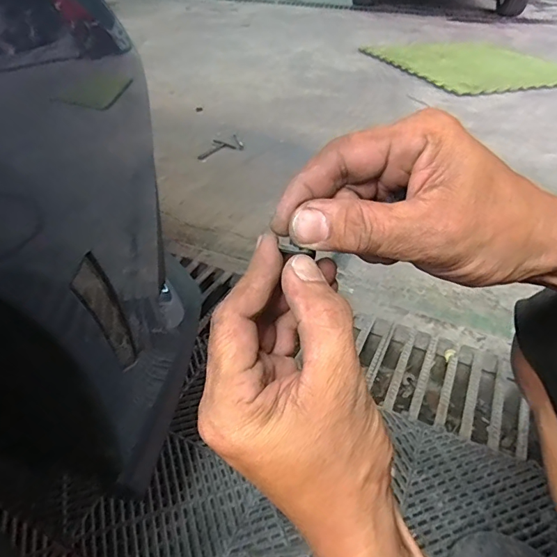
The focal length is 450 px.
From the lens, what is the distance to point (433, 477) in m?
0.689

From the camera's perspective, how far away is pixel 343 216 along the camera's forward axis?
207mm

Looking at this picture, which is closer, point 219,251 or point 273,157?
point 219,251

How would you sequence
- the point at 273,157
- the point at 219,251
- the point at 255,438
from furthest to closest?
1. the point at 273,157
2. the point at 219,251
3. the point at 255,438

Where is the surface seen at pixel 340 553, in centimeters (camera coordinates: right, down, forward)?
(2.6, 11.7, 19.3)

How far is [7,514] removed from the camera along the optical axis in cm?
63.0

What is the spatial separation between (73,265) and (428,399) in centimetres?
78.1

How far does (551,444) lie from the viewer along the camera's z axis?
1.169 feet

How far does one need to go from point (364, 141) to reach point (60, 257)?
403 mm

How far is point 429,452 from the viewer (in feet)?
2.356

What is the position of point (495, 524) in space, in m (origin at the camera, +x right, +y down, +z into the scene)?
(0.307, 0.348, 0.642)

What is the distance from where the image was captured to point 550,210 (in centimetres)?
21.7

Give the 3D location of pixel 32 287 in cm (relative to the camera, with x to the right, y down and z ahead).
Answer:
(-25.2, 1.0, 46.5)

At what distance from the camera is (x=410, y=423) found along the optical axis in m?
0.760

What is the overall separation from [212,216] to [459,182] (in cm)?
108.9

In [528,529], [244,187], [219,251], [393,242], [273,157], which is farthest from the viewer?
[273,157]

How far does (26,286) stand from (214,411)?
0.358m

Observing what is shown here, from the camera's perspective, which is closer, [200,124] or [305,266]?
[305,266]

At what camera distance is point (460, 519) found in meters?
0.647

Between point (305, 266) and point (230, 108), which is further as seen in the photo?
point (230, 108)

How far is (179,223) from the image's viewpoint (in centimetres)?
124.2

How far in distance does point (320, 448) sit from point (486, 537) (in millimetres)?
540

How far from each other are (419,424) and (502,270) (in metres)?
0.611
